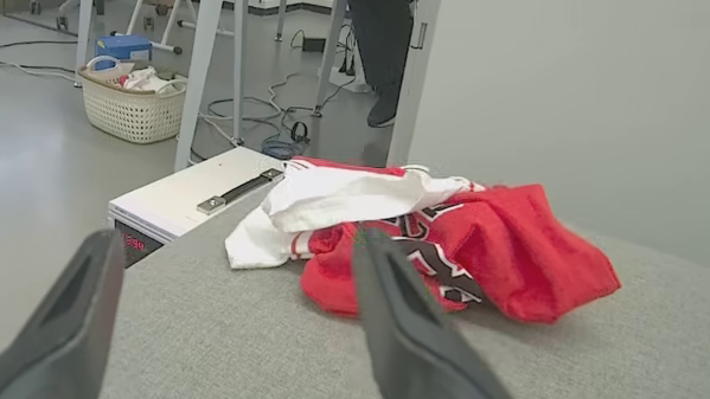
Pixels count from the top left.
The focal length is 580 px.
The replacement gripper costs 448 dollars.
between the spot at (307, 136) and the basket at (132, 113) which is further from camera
the spot at (307, 136)
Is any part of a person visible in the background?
Yes, a leg and shoe.
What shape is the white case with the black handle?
Rectangular and boxy.
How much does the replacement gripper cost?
448 dollars
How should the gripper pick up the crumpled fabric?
Pinch a raised fold gently and lift slowly so the fabric doesn't snag.
